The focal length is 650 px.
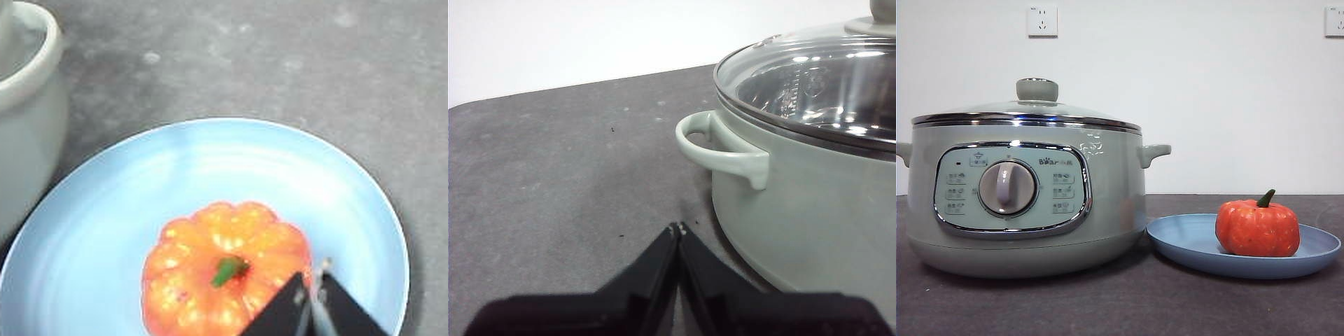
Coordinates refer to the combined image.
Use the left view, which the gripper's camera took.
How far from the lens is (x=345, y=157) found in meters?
0.36

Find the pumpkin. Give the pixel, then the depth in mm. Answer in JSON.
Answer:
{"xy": [220, 281], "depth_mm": 272}

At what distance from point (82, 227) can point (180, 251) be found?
0.10m

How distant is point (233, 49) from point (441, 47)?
148mm

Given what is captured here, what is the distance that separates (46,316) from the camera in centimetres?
33.7

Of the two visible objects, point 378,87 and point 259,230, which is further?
point 378,87

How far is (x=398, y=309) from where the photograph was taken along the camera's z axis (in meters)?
0.30

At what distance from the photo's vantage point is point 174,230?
0.30 m

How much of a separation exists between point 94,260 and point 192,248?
0.294 ft

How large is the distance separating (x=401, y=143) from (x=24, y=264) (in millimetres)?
224

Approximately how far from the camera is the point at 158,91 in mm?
444

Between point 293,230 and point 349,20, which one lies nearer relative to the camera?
point 293,230

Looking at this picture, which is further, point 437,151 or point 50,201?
point 437,151

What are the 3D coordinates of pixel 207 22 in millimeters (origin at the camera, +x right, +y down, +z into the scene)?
(-12, -109, 489)

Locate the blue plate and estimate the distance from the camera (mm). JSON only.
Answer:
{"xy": [87, 281], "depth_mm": 351}

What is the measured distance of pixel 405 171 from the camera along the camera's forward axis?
0.38 m

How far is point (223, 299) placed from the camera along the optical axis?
0.28 m

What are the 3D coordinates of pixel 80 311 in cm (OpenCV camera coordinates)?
(-7.2, 7.3, 34.0)

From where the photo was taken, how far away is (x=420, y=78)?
425mm
